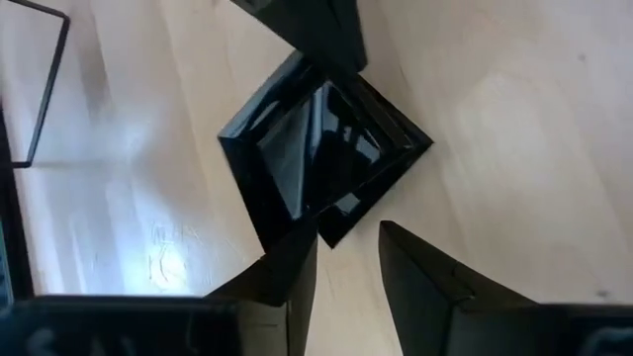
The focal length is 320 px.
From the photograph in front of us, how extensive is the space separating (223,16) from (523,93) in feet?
0.555

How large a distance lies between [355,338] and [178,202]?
6.06 inches

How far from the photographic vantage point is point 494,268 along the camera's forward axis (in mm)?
118

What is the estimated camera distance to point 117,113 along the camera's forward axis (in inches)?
10.69

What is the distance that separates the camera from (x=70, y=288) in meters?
0.346

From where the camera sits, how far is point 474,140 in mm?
120

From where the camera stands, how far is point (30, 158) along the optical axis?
0.391 m

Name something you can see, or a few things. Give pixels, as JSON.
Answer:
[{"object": "square glossy black mini plate", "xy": [321, 148]}]

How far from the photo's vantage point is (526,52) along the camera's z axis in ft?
0.359

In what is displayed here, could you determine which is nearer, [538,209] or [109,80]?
[538,209]

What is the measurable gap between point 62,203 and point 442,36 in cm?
40.2

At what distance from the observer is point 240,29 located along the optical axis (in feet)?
0.610

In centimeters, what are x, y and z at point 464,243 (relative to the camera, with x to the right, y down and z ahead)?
(5.6, 2.4, 12.4)

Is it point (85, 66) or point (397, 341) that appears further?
point (85, 66)

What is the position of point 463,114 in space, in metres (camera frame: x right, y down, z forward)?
(0.055, -0.026, 0.122)

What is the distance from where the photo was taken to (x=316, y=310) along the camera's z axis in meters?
0.167

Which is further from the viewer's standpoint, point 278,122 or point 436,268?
point 278,122

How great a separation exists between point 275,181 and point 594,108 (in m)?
0.118
